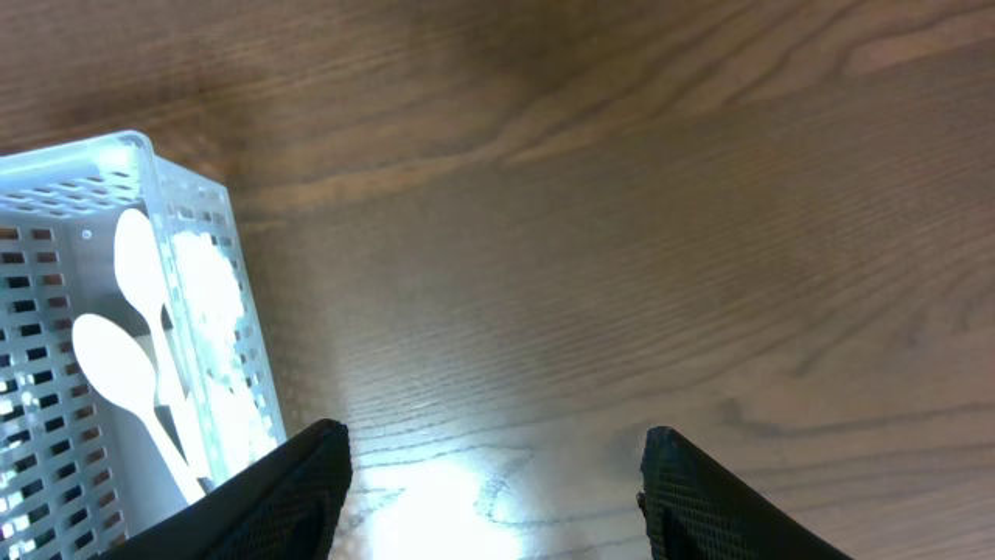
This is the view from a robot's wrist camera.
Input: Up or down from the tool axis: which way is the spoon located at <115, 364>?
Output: Move the gripper down.
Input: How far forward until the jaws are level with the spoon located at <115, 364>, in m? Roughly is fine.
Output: 0.17 meters ahead.
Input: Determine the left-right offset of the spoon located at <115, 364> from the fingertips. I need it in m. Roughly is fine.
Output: It comes to 0.22 meters left.
